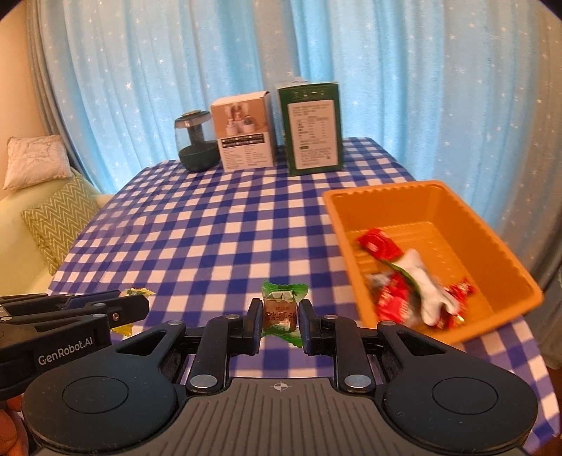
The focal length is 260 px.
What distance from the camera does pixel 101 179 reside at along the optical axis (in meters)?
1.27

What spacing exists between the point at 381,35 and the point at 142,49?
0.89m

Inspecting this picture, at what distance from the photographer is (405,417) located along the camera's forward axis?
4.2cm

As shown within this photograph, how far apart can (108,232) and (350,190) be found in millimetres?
523

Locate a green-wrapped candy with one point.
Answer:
(283, 309)

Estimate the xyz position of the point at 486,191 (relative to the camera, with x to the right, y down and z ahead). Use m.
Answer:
(0.797, -0.198, 0.769)

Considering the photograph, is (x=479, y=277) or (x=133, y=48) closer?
(x=479, y=277)

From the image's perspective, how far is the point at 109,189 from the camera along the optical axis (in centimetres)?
132.1

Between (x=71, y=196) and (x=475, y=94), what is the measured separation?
1763mm

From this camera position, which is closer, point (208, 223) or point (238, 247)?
point (238, 247)

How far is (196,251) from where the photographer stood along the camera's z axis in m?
0.42

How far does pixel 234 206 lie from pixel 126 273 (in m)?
0.24

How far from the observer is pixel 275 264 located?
1.231 feet

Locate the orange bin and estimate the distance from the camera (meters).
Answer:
[499, 242], 0.246 meters

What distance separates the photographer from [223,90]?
819 millimetres

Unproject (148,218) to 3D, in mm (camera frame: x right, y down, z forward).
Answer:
(-288, -55, 528)

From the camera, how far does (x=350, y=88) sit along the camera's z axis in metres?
0.69

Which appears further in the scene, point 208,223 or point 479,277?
point 208,223

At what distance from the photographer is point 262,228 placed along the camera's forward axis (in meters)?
0.45
